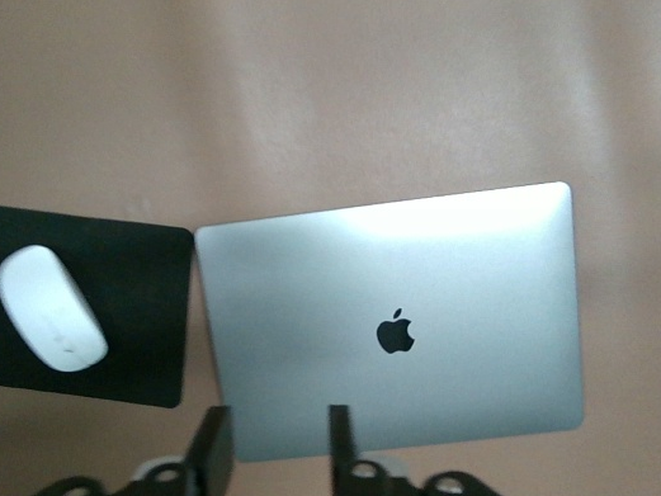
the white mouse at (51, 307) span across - 5.9 cm
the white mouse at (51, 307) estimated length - 11.3 cm
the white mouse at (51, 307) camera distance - 40.1 cm
